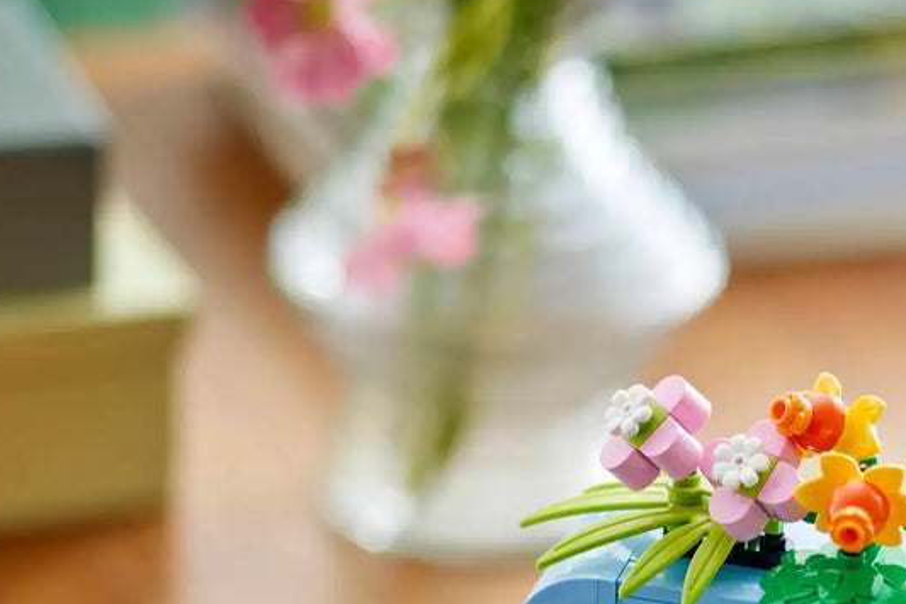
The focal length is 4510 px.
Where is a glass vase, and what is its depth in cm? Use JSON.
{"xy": [495, 320], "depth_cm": 108.7}
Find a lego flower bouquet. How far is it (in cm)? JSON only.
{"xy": [789, 487], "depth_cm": 80.0}
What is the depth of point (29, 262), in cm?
112.2
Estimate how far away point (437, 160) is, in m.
1.07
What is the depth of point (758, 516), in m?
0.80
